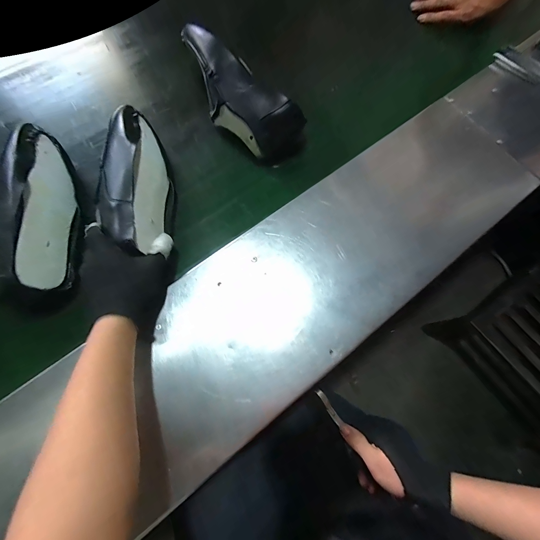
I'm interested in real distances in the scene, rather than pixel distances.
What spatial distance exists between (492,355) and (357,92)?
3.760ft

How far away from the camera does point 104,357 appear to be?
260mm

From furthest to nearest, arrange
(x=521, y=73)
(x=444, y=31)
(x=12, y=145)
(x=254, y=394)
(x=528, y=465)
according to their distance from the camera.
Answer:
(x=528, y=465), (x=444, y=31), (x=521, y=73), (x=12, y=145), (x=254, y=394)

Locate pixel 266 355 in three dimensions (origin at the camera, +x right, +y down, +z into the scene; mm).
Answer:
(-5, 112, 364)

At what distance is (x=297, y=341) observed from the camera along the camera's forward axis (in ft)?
1.217

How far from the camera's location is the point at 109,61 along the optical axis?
0.564m

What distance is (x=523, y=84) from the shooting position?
513 millimetres

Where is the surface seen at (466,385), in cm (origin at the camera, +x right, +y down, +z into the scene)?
(75.3, 44.4, 106.8)

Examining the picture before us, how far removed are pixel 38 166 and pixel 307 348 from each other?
0.456 m

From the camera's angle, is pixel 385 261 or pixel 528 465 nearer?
pixel 385 261

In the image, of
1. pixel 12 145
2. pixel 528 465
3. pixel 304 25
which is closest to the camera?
pixel 12 145

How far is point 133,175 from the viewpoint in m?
0.391

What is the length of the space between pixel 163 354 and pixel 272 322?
14.5 centimetres

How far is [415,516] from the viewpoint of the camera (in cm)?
37.9

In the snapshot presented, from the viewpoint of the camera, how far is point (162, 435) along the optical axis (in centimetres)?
33.0

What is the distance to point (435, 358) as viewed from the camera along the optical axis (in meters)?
1.116

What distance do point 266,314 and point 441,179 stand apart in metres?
0.371

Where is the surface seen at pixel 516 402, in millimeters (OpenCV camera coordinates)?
(875, 470, 988)

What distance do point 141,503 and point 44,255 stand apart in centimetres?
32.5

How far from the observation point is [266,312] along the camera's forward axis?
0.382 metres

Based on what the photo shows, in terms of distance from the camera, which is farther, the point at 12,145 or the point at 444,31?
the point at 444,31

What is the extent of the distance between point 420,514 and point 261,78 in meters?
1.628

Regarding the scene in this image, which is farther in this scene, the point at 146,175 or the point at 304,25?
the point at 304,25
